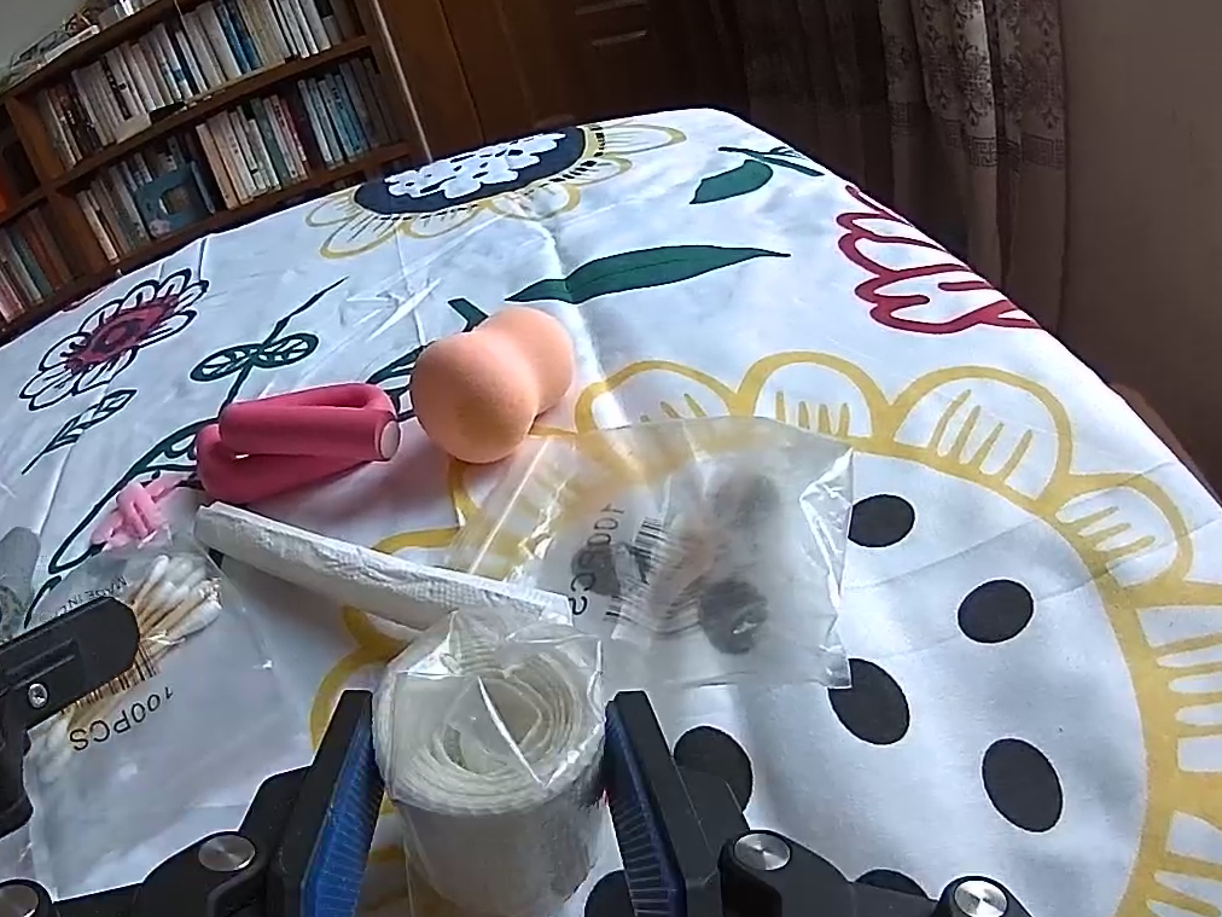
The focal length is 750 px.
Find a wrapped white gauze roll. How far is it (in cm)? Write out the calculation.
Location: (490, 791)
Opposite edges: (386, 782), (602, 755)
Span in the image = sqrt((602 - 386)^2 + (782 - 755)^2) = 218 px
True span ≈ 3.1 cm
Distance = focal length * true span / span in the image = 750 * 3.1 / 218 = 10.7 cm
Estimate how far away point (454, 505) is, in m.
0.212
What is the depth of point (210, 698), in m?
0.183
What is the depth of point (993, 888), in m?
0.064
